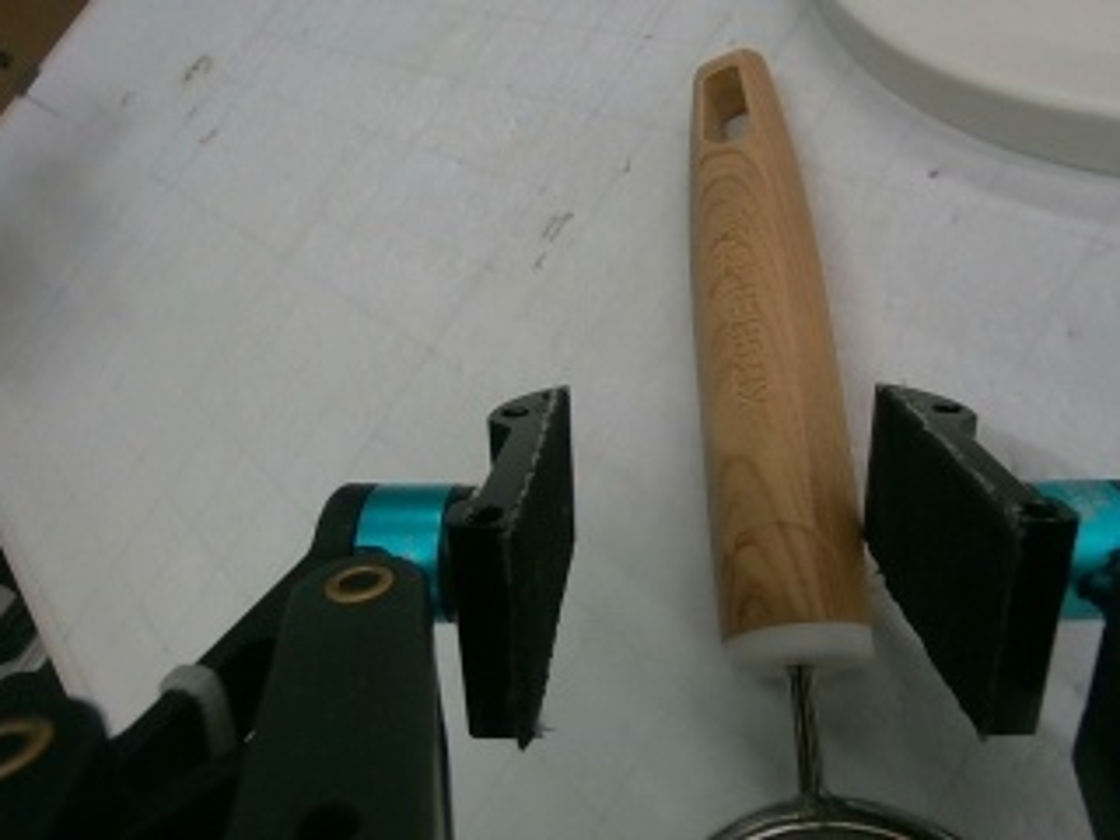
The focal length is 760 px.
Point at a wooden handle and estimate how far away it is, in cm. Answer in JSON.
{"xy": [782, 477], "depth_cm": 11.1}
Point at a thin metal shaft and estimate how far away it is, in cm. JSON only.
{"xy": [799, 673], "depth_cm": 10.5}
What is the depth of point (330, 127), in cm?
23.9
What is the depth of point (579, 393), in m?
0.154
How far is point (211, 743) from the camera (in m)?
0.064
